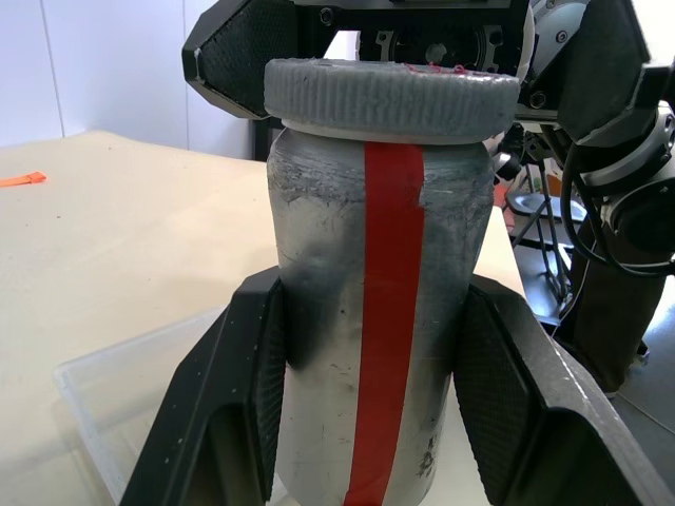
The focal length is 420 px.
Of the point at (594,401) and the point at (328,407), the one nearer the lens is the point at (594,401).
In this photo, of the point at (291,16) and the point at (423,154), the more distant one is the point at (291,16).
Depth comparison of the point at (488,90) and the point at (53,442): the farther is the point at (53,442).
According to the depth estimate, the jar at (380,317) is 74 mm from the camera.
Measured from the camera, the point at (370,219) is 67 mm away.
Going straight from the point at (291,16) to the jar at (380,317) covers 81 mm.
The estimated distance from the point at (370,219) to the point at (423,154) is 13 mm.
